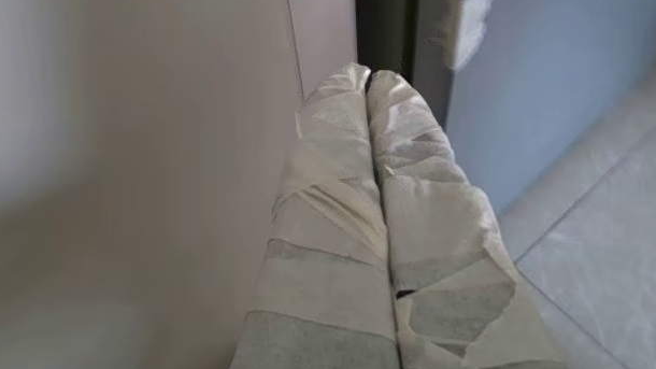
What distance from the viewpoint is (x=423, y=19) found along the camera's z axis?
59.0 centimetres

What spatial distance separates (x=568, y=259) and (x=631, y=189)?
171 millimetres

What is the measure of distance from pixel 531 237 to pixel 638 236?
0.17 metres

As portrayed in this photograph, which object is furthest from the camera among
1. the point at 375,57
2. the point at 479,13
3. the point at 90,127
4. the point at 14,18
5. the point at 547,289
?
the point at 547,289

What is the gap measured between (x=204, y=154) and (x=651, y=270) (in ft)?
2.72

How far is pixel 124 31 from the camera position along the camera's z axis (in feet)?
1.38

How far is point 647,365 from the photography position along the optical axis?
3.499ft

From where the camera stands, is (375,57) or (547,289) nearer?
(375,57)

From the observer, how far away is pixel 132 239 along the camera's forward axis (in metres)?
0.59

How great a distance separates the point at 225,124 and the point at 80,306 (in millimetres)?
205

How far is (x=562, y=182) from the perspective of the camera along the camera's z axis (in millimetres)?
1197

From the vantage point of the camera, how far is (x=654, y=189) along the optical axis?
46.58 inches

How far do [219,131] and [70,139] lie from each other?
14.4 centimetres

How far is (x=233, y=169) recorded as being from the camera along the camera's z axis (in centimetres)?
62.9

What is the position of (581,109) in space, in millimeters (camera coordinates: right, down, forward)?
(370, -114, 1049)

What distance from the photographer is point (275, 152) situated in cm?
66.0

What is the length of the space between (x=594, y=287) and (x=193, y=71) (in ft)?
2.75

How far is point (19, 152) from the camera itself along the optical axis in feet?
1.41

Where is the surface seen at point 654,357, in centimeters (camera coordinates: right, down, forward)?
(47.5, 25.2, 107.1)

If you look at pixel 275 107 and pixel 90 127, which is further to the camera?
pixel 275 107

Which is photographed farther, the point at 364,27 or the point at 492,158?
the point at 492,158

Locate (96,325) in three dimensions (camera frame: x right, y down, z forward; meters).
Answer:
(-0.216, 0.129, 0.650)

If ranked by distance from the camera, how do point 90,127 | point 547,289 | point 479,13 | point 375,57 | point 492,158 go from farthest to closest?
1. point 547,289
2. point 492,158
3. point 375,57
4. point 479,13
5. point 90,127
